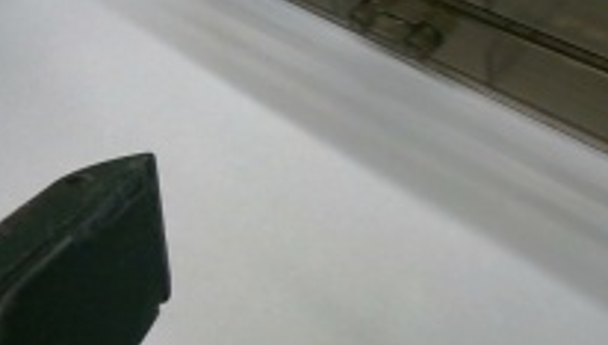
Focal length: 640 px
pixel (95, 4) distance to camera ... 0.299 meters
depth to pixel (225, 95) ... 0.247 meters
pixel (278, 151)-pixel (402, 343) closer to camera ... Pixel (402, 343)
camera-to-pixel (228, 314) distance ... 0.196 meters
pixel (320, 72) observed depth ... 0.240 meters
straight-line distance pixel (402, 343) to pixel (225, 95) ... 0.118 meters
